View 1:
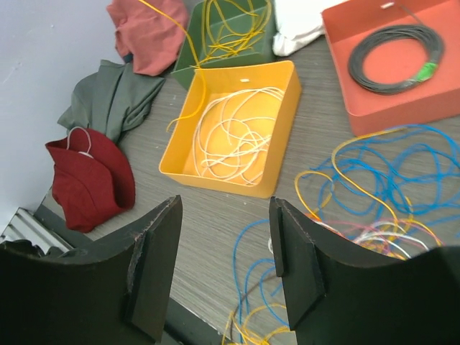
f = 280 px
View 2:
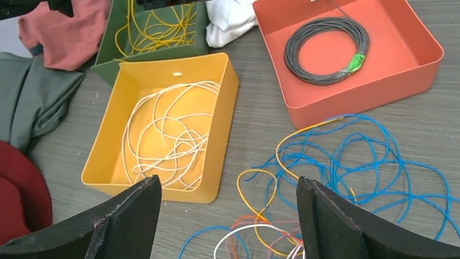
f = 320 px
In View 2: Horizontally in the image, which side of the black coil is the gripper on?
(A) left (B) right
(A) left
